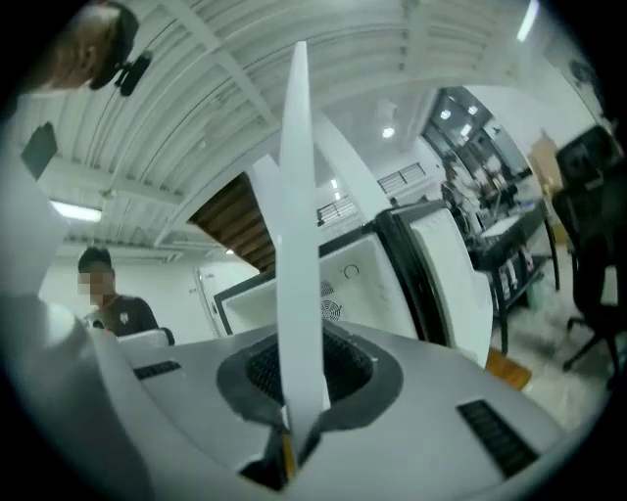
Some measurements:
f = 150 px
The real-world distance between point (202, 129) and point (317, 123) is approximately 1.2 meters.
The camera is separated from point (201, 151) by 1.3 meters.
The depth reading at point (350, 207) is 5.3 meters.
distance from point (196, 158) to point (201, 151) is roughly 0.1 meters
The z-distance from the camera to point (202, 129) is 1.1 meters.
